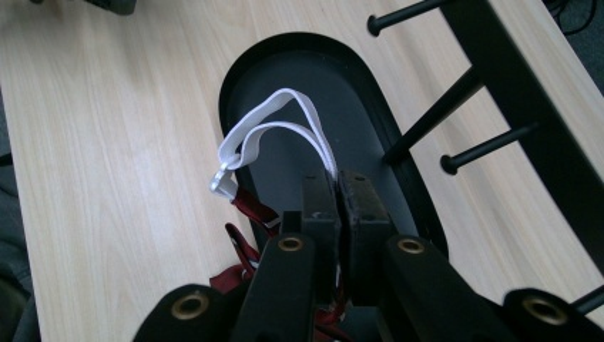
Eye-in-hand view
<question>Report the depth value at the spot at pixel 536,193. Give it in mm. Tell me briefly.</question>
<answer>About 311 mm.</answer>
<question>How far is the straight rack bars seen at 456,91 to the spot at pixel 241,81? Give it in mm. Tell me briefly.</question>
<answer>Close to 222 mm.</answer>
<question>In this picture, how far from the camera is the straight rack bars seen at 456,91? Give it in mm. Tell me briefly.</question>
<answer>Estimated at 167 mm.</answer>
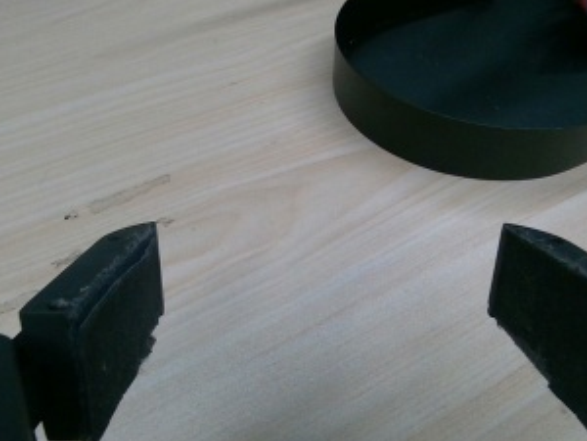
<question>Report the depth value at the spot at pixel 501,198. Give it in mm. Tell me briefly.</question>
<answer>About 192 mm.</answer>
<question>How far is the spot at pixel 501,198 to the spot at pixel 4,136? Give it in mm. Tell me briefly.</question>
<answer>Close to 264 mm.</answer>
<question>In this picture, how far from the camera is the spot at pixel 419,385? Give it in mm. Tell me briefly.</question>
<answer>Estimated at 145 mm.</answer>
